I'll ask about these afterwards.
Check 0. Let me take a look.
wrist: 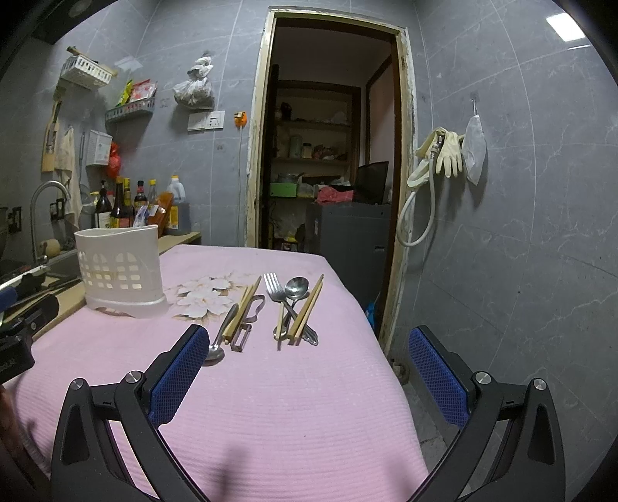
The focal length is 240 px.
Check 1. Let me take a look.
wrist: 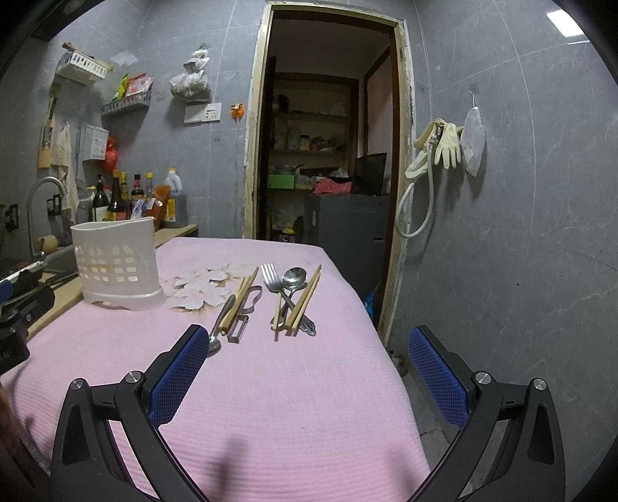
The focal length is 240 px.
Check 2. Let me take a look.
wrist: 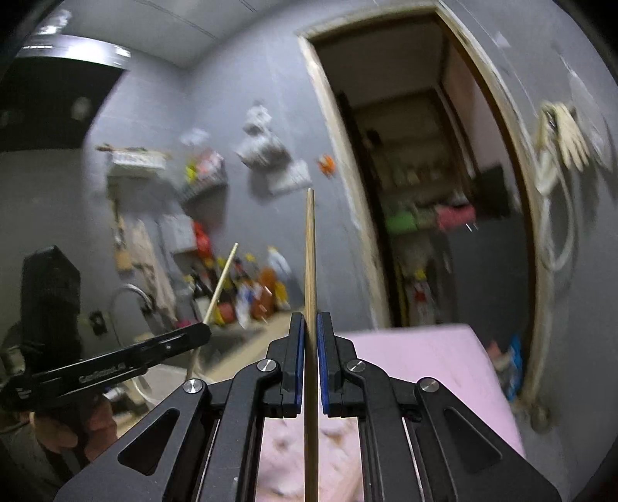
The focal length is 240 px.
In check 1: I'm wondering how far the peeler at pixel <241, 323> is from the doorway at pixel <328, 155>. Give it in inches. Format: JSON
{"estimate_in": 85.9}
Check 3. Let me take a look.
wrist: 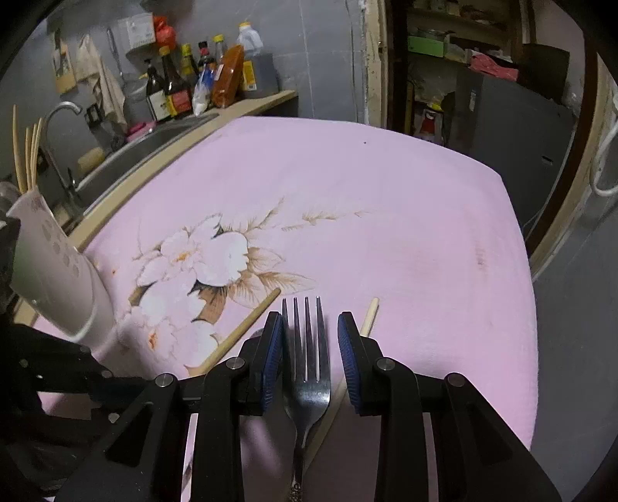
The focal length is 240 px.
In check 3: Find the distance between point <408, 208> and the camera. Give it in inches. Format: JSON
{"estimate_in": 7.5}
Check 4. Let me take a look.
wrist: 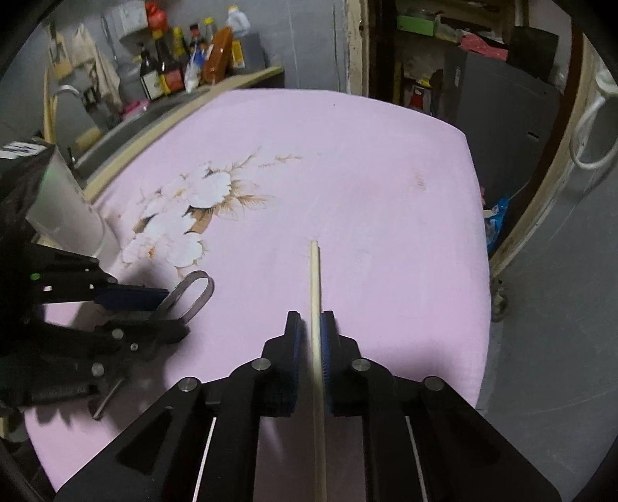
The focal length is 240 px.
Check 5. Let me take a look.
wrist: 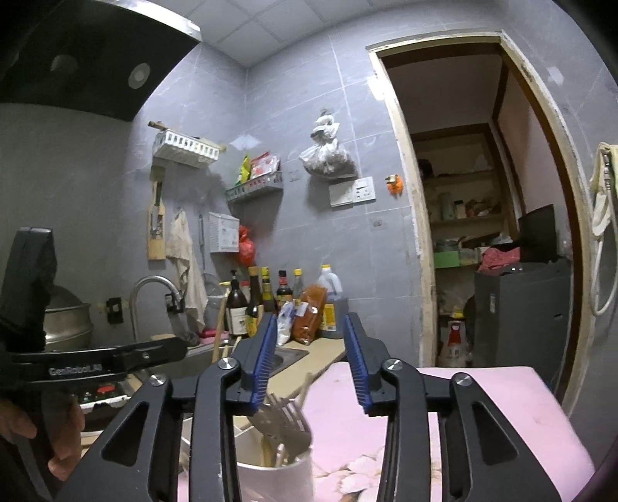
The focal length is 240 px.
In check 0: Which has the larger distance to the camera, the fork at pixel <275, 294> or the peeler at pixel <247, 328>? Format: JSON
{"estimate": "fork"}
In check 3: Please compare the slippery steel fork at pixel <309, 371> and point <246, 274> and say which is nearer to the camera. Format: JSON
{"estimate": "slippery steel fork at pixel <309, 371>"}
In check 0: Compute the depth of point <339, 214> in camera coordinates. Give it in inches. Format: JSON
{"estimate_in": 54.3}
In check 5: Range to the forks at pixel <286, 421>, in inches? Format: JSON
{"estimate_in": 5.2}
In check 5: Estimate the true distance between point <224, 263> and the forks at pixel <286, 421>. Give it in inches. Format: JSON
{"estimate_in": 36.0}
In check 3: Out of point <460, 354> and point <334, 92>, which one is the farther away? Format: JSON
{"estimate": "point <334, 92>"}
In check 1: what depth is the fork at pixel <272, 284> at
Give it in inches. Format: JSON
{"estimate_in": 15.7}
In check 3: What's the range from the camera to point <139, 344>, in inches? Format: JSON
{"estimate_in": 5.1}
